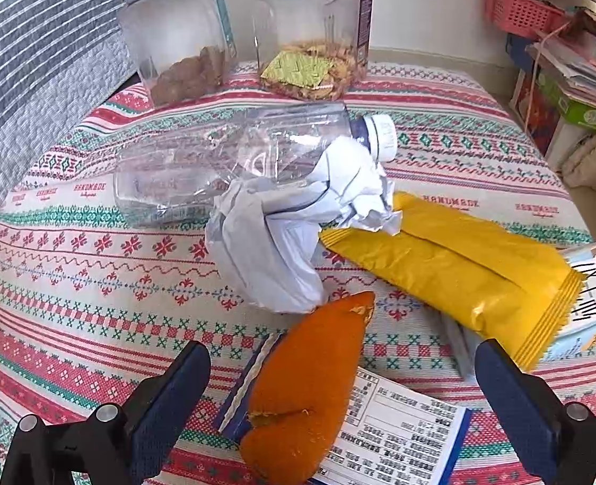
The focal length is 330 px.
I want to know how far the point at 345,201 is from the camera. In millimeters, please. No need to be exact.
121 mm.
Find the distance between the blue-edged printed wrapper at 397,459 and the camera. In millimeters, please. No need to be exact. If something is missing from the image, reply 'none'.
104 mm.
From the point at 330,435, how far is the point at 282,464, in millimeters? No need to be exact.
21 mm.
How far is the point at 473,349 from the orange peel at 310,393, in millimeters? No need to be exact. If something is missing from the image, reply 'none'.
70 mm.
